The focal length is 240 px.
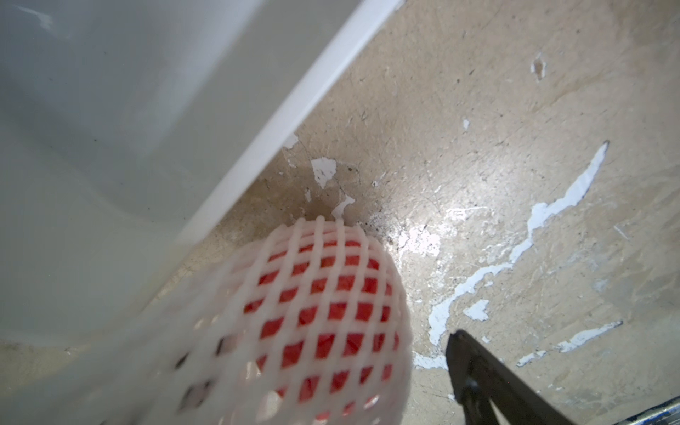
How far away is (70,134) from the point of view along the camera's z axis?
12.2 cm

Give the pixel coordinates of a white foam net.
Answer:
[294,243]

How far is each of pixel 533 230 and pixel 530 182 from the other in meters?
0.03

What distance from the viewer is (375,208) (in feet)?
0.44

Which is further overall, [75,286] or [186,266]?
[186,266]

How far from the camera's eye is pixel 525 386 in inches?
2.64

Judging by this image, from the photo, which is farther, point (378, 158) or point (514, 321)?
point (514, 321)

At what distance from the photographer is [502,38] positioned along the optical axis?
108mm

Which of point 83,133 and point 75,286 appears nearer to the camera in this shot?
point 75,286

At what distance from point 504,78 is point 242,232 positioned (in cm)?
15.5

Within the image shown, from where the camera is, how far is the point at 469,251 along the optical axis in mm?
140

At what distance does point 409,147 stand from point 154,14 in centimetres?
13.1

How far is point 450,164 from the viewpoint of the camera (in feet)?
0.41

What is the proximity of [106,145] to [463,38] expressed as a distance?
0.18 m

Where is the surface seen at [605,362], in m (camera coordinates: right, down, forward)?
(0.184, 0.098, 0.164)

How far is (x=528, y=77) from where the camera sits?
11.3 centimetres

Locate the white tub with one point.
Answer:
(294,110)

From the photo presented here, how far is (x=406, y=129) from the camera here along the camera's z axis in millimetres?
121

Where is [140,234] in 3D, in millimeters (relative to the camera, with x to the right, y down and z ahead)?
(-109, 13, 131)
